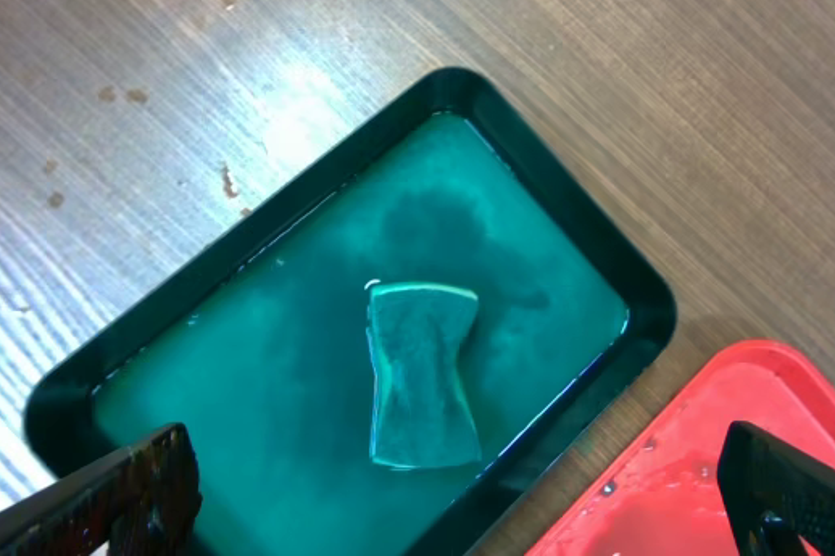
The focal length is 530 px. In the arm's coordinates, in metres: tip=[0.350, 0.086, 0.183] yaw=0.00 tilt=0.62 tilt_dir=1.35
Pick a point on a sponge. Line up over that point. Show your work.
Sponge: pixel (421, 313)
Where the gripper would land: (405, 383)
Error right in the picture ≈ 0.007 m
Error up in the picture ≈ 0.035 m
Picture right, in the arm's axes = (cos(yaw), sin(yaw)) = (cos(0.00), sin(0.00)) = (1.000, 0.000)
Picture up, in the arm's axes = (-sin(yaw), cos(yaw)) = (0.000, 1.000)
Move = error right × picture right + error up × picture up = 0.007 × (1.000, 0.000) + 0.035 × (0.000, 1.000) = (0.007, 0.035) m
New position = tip + move = (0.350, 0.086) + (0.007, 0.035) = (0.357, 0.121) m
Length of the move = √(0.007² + 0.035²) = 0.036 m
Already lined up (within 0.02 m)? 0.036 ≥ 0.02, so no
